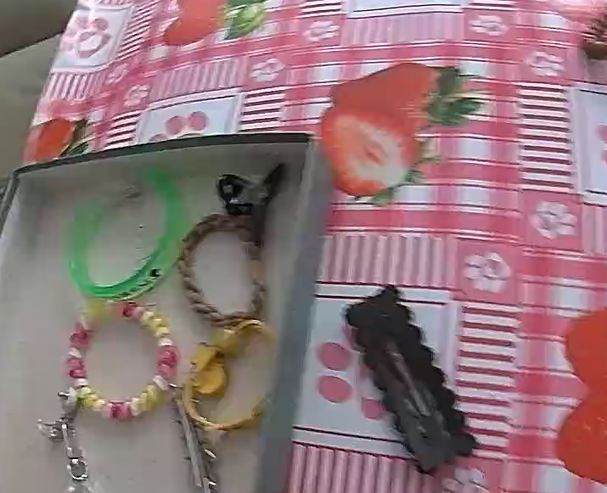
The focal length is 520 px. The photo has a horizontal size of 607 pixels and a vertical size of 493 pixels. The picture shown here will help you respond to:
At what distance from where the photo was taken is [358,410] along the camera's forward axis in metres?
0.218

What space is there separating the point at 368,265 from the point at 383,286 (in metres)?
0.013

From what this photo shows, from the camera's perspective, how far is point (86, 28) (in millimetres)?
386

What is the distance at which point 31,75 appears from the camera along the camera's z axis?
1.777 feet

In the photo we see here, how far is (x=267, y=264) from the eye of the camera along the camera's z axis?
25.1cm

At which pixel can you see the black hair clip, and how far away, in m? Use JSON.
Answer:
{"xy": [410, 385], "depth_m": 0.209}

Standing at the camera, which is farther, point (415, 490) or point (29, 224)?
point (29, 224)

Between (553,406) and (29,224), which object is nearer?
(553,406)

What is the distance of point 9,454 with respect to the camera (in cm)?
27.2

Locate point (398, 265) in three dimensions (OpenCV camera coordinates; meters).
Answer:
(0.043, 0.008, 0.235)

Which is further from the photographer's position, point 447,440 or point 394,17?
point 394,17

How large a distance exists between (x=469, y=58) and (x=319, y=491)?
0.770 feet

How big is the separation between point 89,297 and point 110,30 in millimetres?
237

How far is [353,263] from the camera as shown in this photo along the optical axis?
24.3cm

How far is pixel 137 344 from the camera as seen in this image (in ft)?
0.854

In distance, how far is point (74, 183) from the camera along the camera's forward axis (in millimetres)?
308

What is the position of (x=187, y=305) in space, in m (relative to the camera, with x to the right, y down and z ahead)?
(-0.059, 0.029, 0.259)

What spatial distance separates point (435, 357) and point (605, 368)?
0.247 feet
